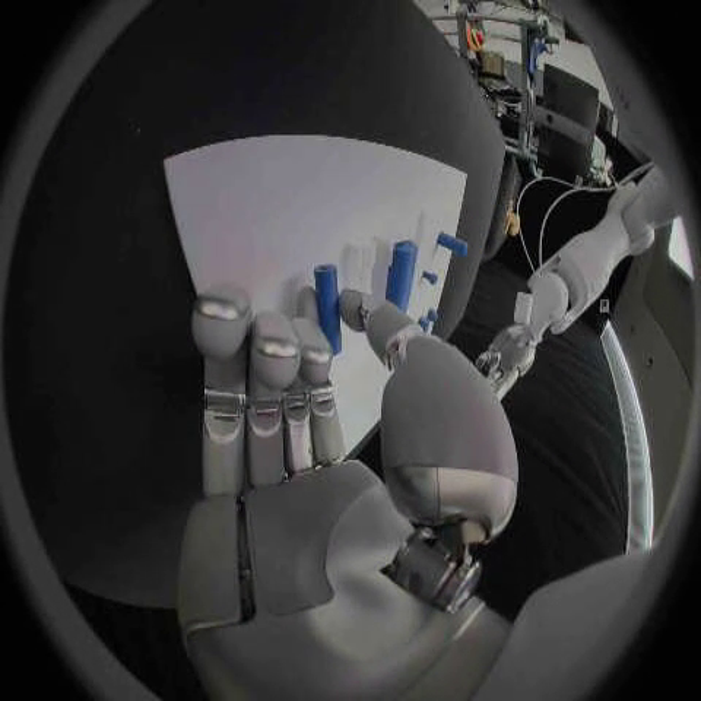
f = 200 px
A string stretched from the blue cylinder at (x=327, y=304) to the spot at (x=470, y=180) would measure 0.35 m.
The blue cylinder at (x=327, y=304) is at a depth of 0.13 m.
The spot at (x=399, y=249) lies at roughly 0.16 m from the camera.
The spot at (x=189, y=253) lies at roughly 0.08 m from the camera.
